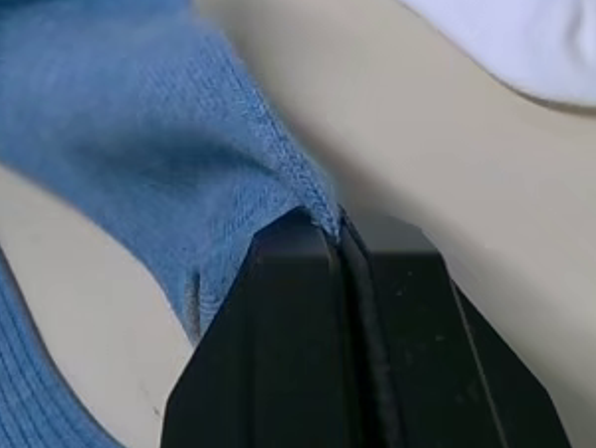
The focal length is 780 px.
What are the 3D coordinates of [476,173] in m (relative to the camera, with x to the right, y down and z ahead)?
(0.042, -0.012, 0.185)

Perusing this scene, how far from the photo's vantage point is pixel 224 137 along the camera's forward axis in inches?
4.87

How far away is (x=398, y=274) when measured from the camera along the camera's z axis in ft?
0.25

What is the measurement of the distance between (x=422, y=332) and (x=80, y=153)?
0.14m

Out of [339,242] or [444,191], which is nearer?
[339,242]

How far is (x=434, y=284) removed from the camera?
7.4 cm

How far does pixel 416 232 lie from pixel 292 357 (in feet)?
0.08

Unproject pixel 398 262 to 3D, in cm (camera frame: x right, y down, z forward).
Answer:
(1.0, 0.4, 7.6)

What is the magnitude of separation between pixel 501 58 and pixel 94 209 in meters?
0.11

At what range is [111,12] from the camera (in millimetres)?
191

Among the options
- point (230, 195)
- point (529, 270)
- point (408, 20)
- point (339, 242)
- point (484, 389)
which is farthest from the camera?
point (408, 20)

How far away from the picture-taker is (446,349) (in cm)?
6.8

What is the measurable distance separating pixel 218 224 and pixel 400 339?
0.08 meters

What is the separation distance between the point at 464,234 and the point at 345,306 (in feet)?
0.36

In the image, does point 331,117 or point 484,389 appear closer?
point 484,389

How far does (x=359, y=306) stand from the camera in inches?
2.93

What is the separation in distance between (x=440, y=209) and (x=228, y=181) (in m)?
0.07

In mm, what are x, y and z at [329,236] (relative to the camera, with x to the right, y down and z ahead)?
(3, 1, 88)

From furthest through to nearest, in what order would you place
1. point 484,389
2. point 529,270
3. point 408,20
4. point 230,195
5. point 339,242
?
point 408,20
point 529,270
point 230,195
point 339,242
point 484,389

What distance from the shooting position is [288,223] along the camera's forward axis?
0.308 feet

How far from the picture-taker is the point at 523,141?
18.6cm

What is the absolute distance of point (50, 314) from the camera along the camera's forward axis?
197 millimetres
